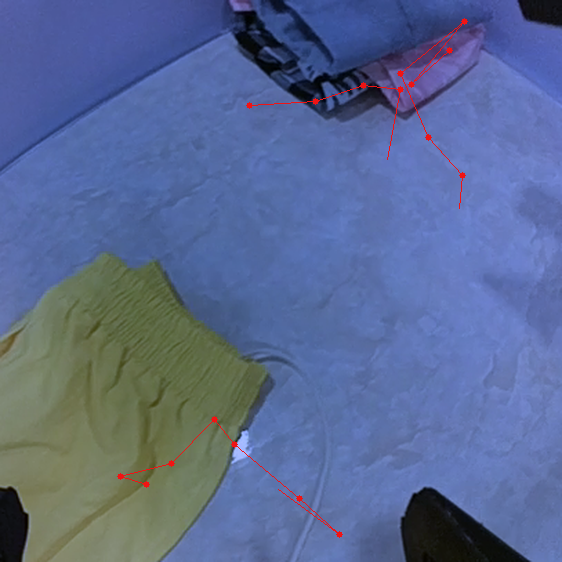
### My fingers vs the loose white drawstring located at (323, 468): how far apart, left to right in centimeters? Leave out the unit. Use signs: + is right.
8.4

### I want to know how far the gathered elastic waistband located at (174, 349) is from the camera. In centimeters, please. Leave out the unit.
34.3

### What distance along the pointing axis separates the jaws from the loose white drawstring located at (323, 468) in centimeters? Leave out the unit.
17.9

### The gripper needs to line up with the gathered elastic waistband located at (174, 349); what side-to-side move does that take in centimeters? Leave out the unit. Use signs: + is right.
-2.9

